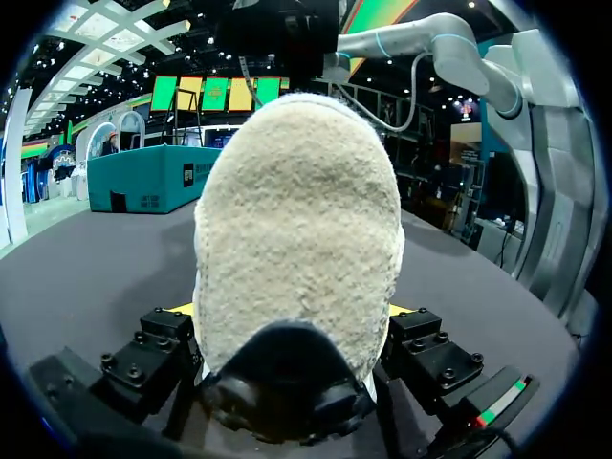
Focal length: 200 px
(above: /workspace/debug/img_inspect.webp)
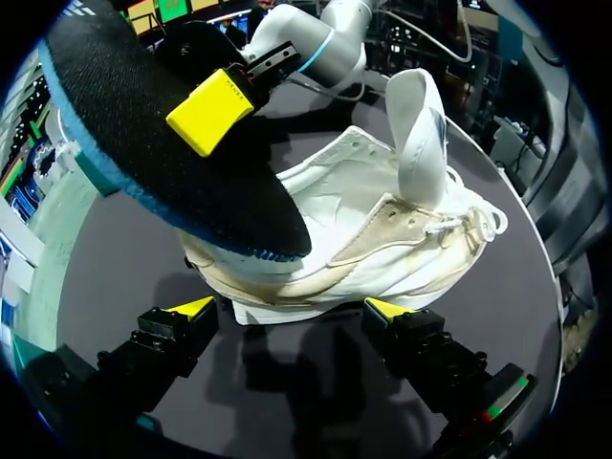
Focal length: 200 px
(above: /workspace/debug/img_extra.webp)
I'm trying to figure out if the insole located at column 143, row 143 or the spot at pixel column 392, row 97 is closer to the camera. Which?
the insole located at column 143, row 143
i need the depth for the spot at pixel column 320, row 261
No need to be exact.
4 inches
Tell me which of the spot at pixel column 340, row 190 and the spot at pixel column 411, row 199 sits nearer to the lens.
the spot at pixel column 411, row 199
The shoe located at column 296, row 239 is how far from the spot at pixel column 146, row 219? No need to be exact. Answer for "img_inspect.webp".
15 inches
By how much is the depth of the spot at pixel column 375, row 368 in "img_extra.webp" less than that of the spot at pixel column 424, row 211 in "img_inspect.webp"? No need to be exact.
102 inches
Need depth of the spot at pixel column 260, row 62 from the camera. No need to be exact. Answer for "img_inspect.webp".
170 inches
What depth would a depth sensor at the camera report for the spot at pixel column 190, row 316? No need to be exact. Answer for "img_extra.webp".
3 inches
